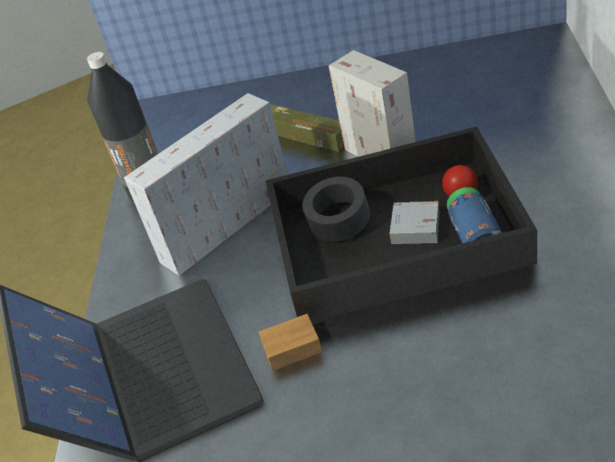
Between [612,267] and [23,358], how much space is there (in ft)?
2.983

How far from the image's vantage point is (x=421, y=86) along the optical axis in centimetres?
182.6

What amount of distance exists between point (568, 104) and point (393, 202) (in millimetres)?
430

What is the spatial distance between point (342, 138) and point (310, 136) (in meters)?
0.069

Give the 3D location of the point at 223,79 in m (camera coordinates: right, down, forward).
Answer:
(-0.195, -0.352, 1.977)

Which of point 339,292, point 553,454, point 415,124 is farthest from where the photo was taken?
point 415,124

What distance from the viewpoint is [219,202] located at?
1522 millimetres

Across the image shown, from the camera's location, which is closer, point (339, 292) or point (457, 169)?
point (339, 292)

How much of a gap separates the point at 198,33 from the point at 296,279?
0.721 meters

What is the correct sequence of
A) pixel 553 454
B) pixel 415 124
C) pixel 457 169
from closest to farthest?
pixel 553 454, pixel 457 169, pixel 415 124

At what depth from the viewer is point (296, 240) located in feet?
5.013

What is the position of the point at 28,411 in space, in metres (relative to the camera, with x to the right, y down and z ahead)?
(-0.373, 0.241, 1.137)

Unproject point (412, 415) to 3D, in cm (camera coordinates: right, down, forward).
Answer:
(14.9, 26.3, 121.0)

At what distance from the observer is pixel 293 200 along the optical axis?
1.583m

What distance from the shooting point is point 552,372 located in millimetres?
1219

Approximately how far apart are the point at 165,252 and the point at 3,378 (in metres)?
1.337

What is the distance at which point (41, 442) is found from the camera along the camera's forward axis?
7.773 feet

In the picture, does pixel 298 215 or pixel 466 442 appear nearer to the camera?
pixel 466 442

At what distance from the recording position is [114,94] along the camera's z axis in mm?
1545

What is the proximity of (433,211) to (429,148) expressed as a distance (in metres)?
0.141

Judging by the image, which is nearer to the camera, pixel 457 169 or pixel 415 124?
pixel 457 169

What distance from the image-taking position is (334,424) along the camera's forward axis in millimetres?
1223

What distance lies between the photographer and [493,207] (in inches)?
58.92
